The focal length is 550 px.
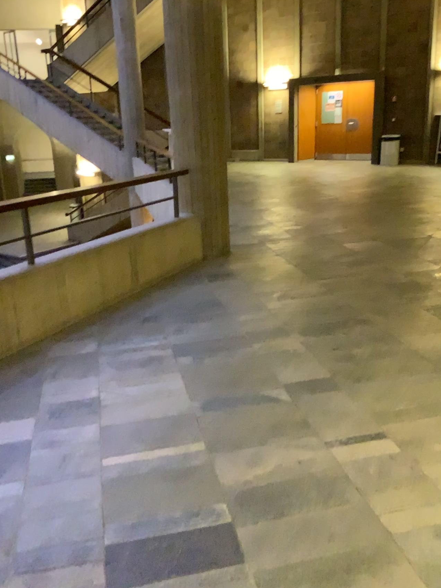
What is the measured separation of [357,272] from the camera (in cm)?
486

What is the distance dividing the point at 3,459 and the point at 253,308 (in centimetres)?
214

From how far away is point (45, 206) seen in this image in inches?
147

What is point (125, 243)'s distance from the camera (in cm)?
450

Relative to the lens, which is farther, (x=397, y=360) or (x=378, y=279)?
(x=378, y=279)

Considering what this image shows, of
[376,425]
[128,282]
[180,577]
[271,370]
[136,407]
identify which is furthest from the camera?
[128,282]

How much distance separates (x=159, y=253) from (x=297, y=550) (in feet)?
11.1

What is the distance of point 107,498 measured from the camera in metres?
2.17

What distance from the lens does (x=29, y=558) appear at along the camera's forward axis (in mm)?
1888

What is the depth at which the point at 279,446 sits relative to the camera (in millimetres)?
2449

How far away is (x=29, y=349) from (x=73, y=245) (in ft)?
2.86

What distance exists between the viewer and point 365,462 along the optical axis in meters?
2.31

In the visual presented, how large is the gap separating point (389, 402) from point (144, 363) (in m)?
1.42

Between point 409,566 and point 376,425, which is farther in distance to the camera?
point 376,425

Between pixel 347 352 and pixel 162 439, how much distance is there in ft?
4.38

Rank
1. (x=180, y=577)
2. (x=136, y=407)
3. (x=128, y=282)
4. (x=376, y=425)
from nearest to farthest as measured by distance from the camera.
(x=180, y=577)
(x=376, y=425)
(x=136, y=407)
(x=128, y=282)

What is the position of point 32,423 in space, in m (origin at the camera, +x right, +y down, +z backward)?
(-0.91, 0.62, -2.72)

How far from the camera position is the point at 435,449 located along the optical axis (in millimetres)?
2373

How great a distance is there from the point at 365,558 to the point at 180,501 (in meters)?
0.70

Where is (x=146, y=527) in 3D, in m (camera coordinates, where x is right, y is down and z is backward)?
(-0.26, 0.83, -2.01)

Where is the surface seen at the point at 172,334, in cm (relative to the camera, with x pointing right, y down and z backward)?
(-32, 27, -372)

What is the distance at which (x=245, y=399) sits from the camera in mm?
2862
